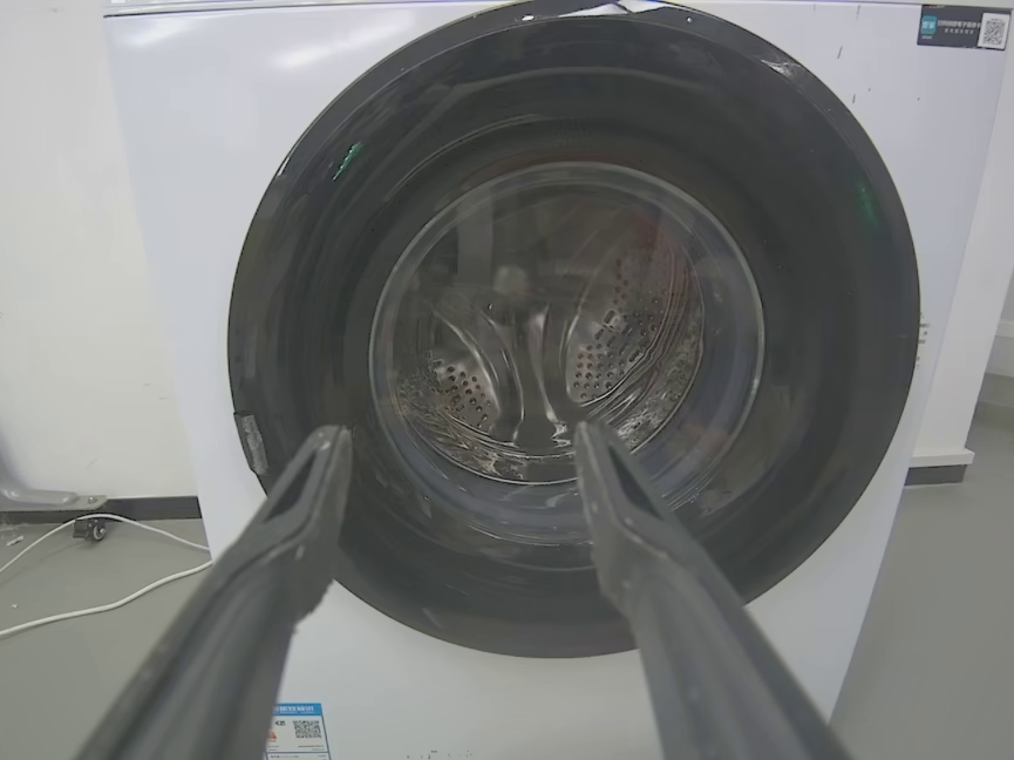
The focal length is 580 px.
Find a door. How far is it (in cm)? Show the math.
Location: (852, 352)
Edge pixels: (229, 328), (917, 328)
Span in the image = 917 - 229 = 688 px
Real span ~ 47.8 cm
Depth = focal length * real span / span in the image = 580 * 47.8 / 688 = 40.3 cm
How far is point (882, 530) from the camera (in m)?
0.51
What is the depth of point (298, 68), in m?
0.37
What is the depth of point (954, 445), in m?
1.16
